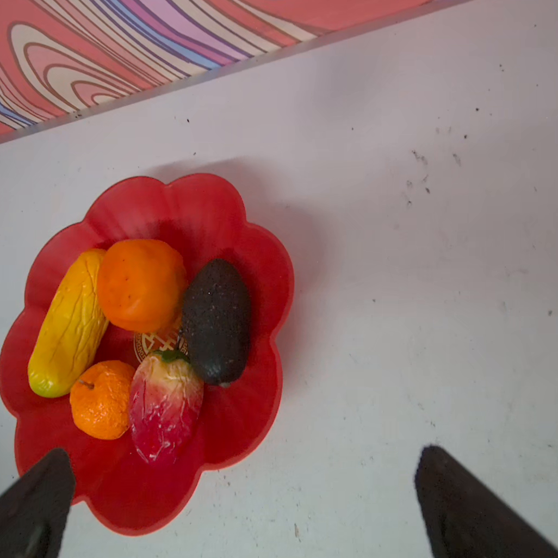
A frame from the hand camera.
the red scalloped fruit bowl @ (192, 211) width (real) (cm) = 25.1
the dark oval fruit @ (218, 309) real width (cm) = 5.1
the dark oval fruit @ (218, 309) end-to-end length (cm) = 8.7
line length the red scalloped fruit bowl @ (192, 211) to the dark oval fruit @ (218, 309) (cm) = 10.1
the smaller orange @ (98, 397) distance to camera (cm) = 28.0
